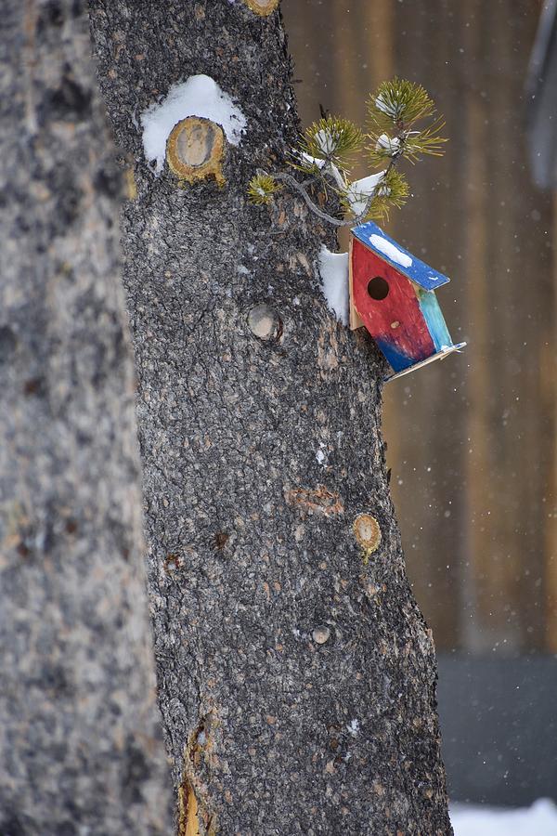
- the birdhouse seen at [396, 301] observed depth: 65 inches
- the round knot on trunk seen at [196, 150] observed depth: 61 inches
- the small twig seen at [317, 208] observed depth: 63 inches
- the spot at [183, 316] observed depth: 61 inches
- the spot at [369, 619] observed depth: 62 inches
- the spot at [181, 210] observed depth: 61 inches
